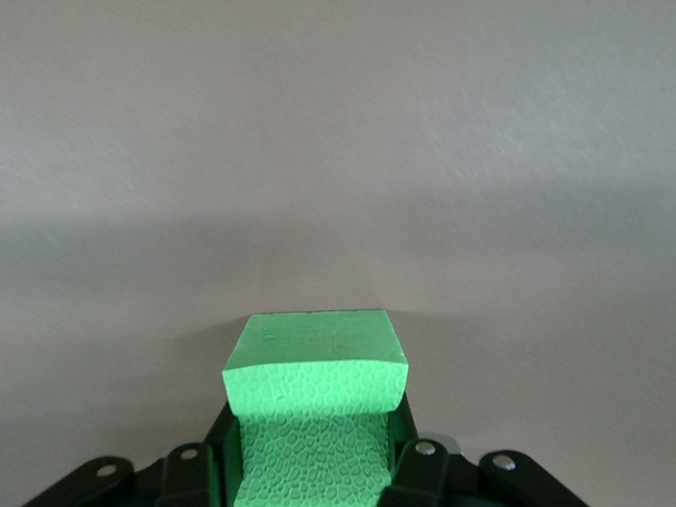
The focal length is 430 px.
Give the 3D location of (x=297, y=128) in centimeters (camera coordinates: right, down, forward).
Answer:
(-1.7, -5.3, 18.4)

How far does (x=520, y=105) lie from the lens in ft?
0.61

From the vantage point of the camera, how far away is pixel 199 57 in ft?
0.59

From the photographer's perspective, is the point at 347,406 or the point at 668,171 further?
the point at 668,171

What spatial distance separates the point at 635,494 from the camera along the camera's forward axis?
0.704 ft

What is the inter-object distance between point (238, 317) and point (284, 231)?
0.144 feet

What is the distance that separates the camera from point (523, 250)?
19.5 cm

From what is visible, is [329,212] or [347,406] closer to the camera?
[347,406]

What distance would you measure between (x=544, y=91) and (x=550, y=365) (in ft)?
0.41

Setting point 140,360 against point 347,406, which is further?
point 140,360

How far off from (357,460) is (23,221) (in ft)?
0.56

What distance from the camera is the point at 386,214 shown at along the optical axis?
0.19 meters

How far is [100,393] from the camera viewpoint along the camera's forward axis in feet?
0.65

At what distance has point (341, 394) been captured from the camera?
0.438 feet

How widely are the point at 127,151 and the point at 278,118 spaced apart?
0.07 meters

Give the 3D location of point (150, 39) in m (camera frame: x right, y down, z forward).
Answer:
(-0.077, -0.088, 0.177)

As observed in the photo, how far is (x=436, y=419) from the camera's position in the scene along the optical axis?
205 millimetres

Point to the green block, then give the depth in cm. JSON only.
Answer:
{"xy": [317, 369], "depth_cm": 13.2}
